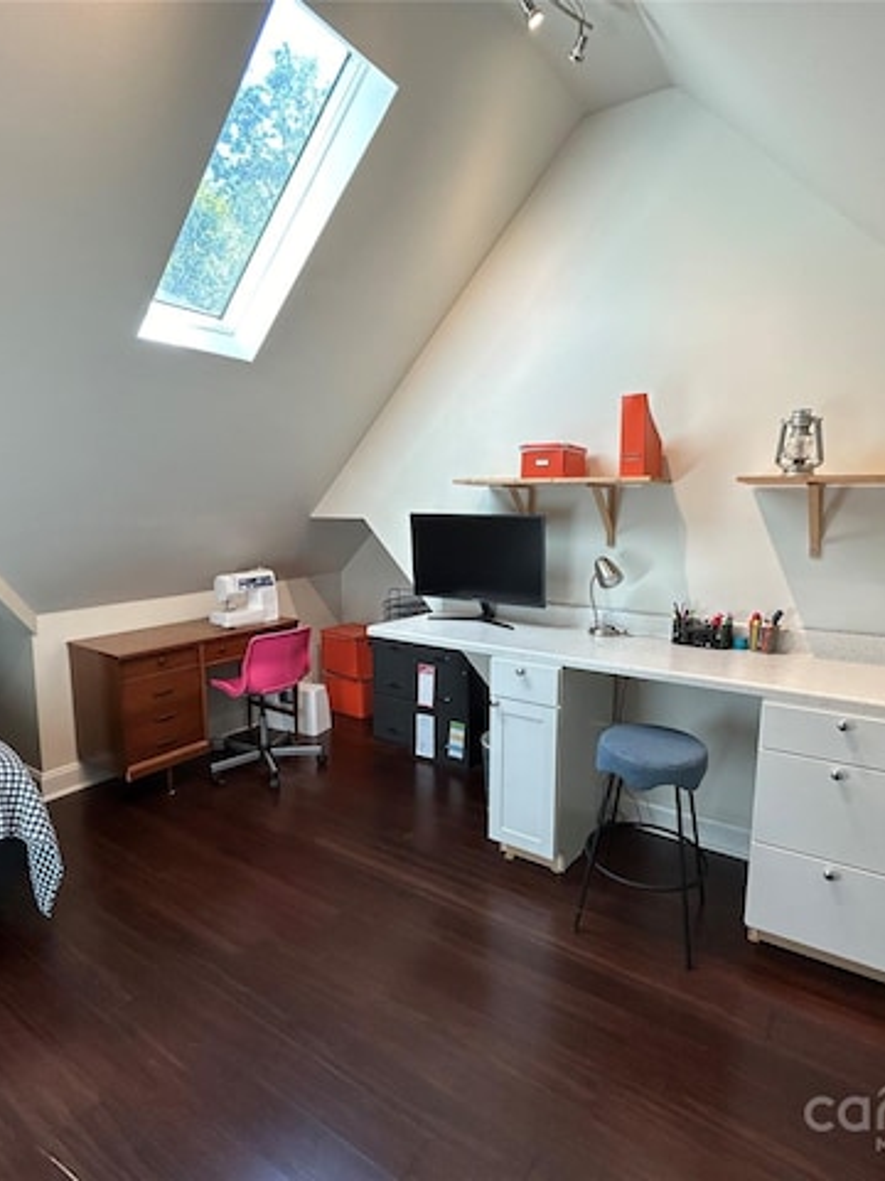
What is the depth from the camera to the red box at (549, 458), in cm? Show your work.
Opposite edges: (519, 460), (587, 460)
Real size parallel to the image plane ≈ 28.9 cm
Size in pixels = 587 - 519 = 68 px
Focal length ≈ 670 px
Depth = focal length · real size / size in pixels = 670 · 28.9 / 68 = 284.8 cm
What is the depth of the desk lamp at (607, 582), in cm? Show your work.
Opposite edges: (607, 556), (607, 637)
Real size parallel to the image plane ≈ 36.0 cm
Size in pixels = 637 - 556 = 81 px
Depth = focal length · real size / size in pixels = 670 · 36.0 / 81 = 297.8 cm
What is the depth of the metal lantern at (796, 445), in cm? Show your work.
Opposite edges: (800, 407), (800, 474)
Real size parallel to the image plane ≈ 23.3 cm
Size in pixels = 474 - 407 = 67 px
Depth = focal length · real size / size in pixels = 670 · 23.3 / 67 = 233.0 cm
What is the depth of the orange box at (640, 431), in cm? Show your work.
Opposite edges: (642, 392), (642, 479)
Real size parallel to the image plane ≈ 33.4 cm
Size in pixels = 479 - 392 = 87 px
Depth = focal length · real size / size in pixels = 670 · 33.4 / 87 = 257.2 cm
